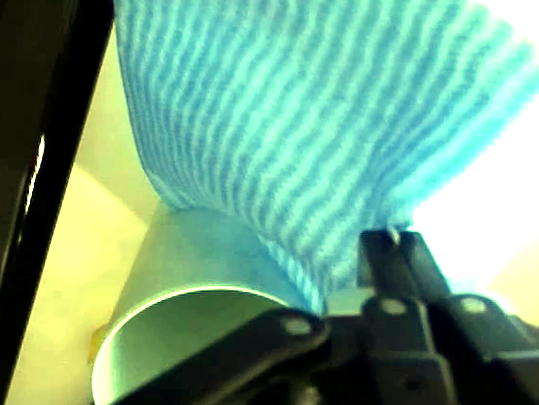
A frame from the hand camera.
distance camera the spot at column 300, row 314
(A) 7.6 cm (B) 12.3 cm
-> B
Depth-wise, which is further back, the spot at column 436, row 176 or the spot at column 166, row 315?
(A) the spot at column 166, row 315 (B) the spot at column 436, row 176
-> A
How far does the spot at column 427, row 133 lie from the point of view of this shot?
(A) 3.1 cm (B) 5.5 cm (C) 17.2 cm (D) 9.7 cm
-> C
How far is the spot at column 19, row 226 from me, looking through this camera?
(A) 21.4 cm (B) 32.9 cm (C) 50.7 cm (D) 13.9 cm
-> B
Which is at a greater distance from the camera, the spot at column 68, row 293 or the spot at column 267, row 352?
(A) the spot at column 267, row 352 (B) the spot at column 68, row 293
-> B
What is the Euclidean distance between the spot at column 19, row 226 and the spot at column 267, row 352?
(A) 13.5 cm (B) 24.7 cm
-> B
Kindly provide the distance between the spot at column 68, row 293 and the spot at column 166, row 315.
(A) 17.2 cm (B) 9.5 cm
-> B
